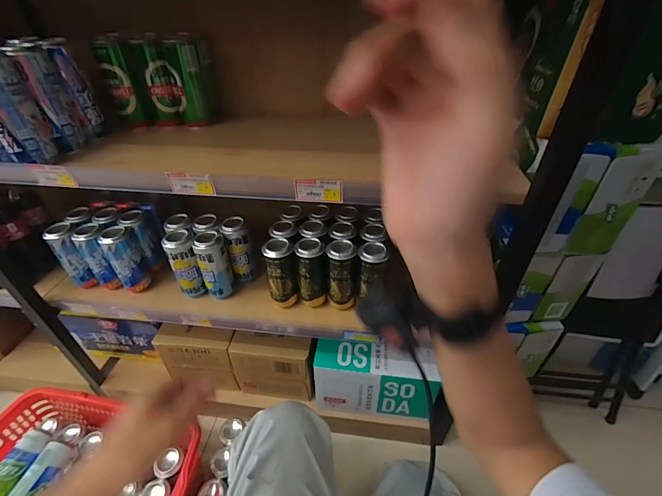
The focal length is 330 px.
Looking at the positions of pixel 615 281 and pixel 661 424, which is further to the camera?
pixel 661 424

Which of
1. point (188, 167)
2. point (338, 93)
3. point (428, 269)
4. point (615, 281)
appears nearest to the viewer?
point (338, 93)

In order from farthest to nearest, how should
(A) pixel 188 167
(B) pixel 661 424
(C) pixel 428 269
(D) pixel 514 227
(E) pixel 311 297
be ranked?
1. (B) pixel 661 424
2. (E) pixel 311 297
3. (A) pixel 188 167
4. (D) pixel 514 227
5. (C) pixel 428 269

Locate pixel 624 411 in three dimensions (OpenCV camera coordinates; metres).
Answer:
(0.897, 0.498, 1.008)

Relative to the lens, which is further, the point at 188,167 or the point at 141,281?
the point at 141,281

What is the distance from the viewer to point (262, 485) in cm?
51.3

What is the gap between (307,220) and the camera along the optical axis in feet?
2.451

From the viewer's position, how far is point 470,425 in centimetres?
31.2

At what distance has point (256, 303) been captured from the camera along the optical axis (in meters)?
0.789

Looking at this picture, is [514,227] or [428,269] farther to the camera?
[514,227]

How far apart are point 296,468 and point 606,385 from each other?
2.992 feet

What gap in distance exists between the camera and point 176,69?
2.039 ft

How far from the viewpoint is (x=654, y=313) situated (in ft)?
2.790

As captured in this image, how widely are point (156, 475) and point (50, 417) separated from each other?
0.363 meters

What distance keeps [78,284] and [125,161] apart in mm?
399

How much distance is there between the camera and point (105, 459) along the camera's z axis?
280mm

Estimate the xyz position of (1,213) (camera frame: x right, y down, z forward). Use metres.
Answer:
(-0.747, -0.079, 0.750)

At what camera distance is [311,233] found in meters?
0.711

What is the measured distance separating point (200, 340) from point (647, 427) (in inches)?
52.37

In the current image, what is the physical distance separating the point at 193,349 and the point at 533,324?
81.2 cm

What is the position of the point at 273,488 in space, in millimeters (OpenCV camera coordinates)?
(-90, 375, 513)

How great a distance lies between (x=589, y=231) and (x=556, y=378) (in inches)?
25.14

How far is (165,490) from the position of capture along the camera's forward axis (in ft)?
2.293
